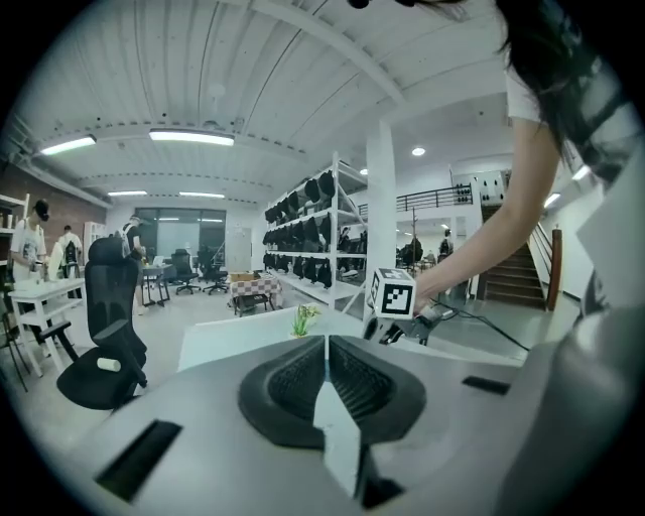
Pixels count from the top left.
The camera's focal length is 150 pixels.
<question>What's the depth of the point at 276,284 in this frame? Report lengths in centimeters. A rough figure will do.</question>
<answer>208 cm.</answer>
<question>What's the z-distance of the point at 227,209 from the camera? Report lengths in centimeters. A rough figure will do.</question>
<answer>481 cm.</answer>
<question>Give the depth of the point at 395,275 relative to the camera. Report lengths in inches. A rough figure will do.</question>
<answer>10 in.</answer>
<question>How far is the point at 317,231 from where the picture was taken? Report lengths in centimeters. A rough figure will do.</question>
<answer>156 cm.</answer>
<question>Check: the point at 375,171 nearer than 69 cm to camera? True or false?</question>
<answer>False.</answer>
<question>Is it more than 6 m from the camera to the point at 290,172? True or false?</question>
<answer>False.</answer>
